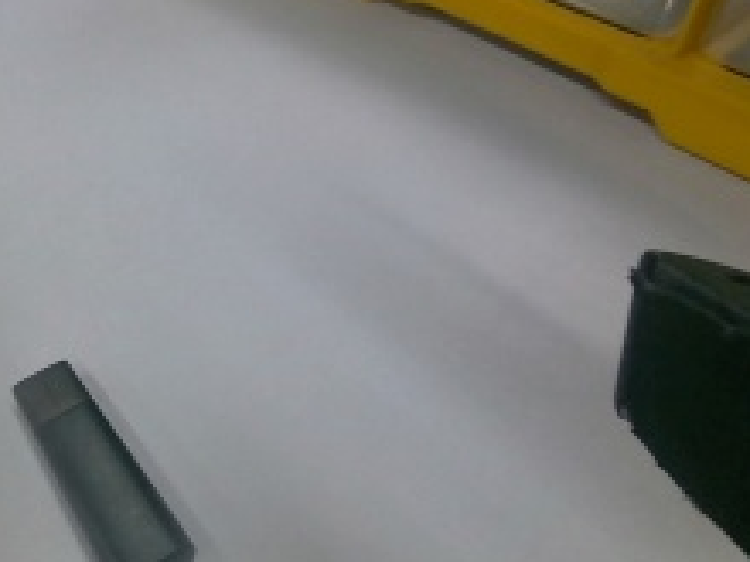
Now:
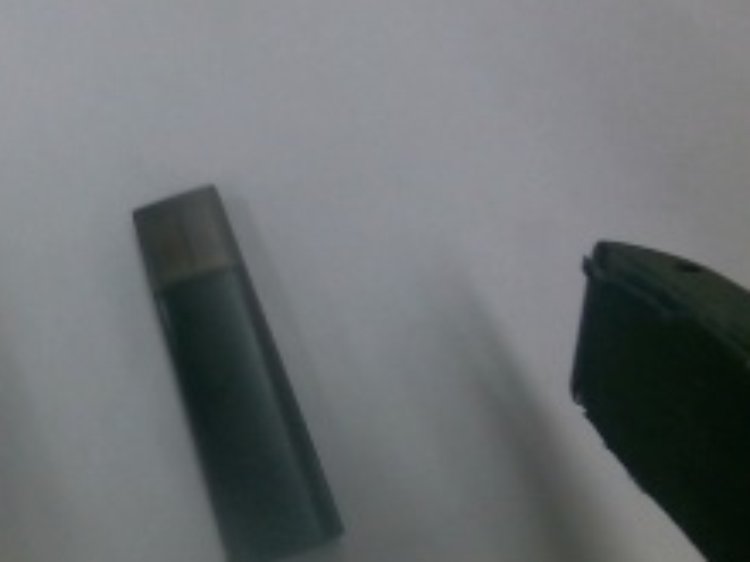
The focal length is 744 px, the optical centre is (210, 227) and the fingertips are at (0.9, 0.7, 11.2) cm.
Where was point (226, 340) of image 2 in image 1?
[89, 447]
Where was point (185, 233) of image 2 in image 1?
[49, 389]
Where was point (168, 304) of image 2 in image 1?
[44, 437]
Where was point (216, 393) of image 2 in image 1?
[87, 485]
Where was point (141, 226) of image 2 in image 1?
[18, 395]
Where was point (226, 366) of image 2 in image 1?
[92, 464]
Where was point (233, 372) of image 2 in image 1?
[97, 466]
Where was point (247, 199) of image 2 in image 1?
[94, 373]
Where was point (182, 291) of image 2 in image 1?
[52, 426]
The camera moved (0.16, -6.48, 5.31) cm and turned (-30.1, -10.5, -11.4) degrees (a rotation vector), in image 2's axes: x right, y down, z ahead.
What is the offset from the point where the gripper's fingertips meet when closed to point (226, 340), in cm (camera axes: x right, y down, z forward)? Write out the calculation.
Match in image 1: (89, 447)
Lens distortion: small
Without the rotation = (89, 447) rotated by (30.1, 10.5, 11.4) degrees = (228, 34)
Parallax in y = 34 - 340 = -306 px
Pixels from centre = 34 - 227 = -193 px
Depth = (focal length * move down - pixels from centre * move ahead) / parallax = (744 * (-6.48) - (-193) * 5.31) / (-306) = (-4821.12 - (-1024.83)) / (-306) = -3796.29 / (-306) = 12.4 cm
Right of the camera = (x - centre x) * depth / focal length = (226 - 210) * 12.4 / 744 = 0.3 cm
Down from the camera = (y - centre y) * depth / focal length = (340 - 227) * 12.4 / 744 = 1.9 cm
From the fingertips = (right, down, depth) - fingertips = (0.3, 1.9, 12.4) - (0.9, 0.7, 11.2) = (-0.6, 1.2, 1.2) cm
Between the fingers? maybe
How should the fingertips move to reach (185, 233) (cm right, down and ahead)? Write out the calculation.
Match in image 1: (49, 389)
Lens distortion: small
Without the rotation = (49, 389) rotated by (30.1, 10.5, 11.4) degrees = (198, -32)
Parallax in y = -32 - 233 = -265 px
Pixels from centre = -32 - 227 = -259 px
Depth = (focal length * move down - pixels from centre * move ahead) / parallax = (744 * (-6.48) - (-259) * 5.31) / (-265) = (-4821.12 - (-1375.29)) / (-265) = -3445.83 / (-265) = 13.0 cm
Right of the camera = (x - centre x) * depth / focal length = (185 - 210) * 13.0 / 744 = -0.4 cm
Down from the camera = (y - centre y) * depth / focal length = (233 - 227) * 13.0 / 744 = 0.1 cm
From the fingertips = (right, down, depth) - fingertips = (-0.4, 0.1, 13.0) - (0.9, 0.7, 11.2) = (-1.3, -0.6, 1.8) cm
Between the fingers? no
